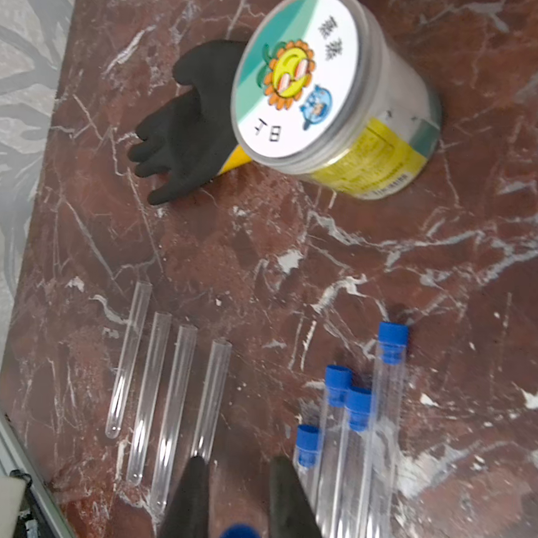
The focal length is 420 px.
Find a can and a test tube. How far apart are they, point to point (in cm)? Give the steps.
Can: pixel (334, 107), depth: about 18.5 cm
Test tube: pixel (139, 310), depth: about 42.6 cm
Offset in the image plane: about 18.8 cm
Depth offset = 42.6 - 18.5 = 24.1 cm
Distance = sqrt(offset in the image plane^2 + depth offset^2) = sqrt(18.8^2 + 24.1^2) = 30.6 cm
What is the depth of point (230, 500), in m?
0.309
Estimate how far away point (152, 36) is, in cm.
48.6
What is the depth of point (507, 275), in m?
0.205
